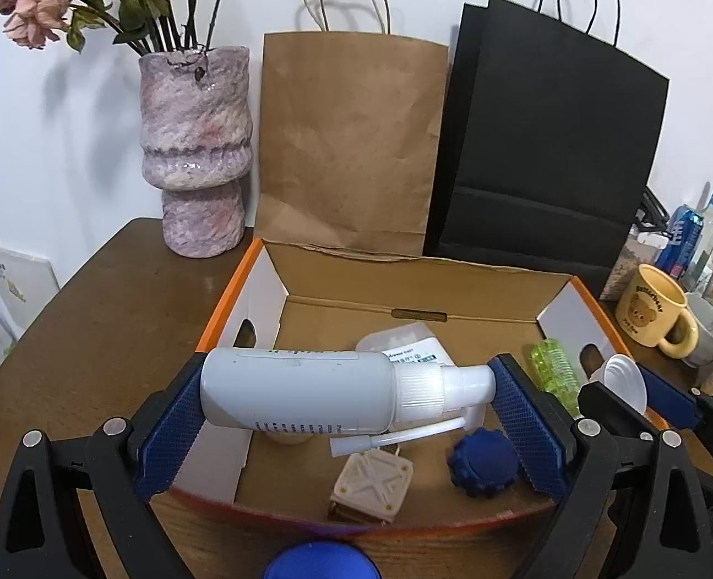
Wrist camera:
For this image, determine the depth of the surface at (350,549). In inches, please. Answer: I'd estimate 6.0 in.
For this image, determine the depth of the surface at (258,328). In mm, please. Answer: 258 mm from the camera.
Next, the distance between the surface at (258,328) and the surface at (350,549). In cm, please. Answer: Roughly 17.5 cm.
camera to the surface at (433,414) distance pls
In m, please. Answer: Estimated at 0.101 m.
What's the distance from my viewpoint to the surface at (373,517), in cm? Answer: Close to 15.6 cm.
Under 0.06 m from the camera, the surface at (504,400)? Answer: nope
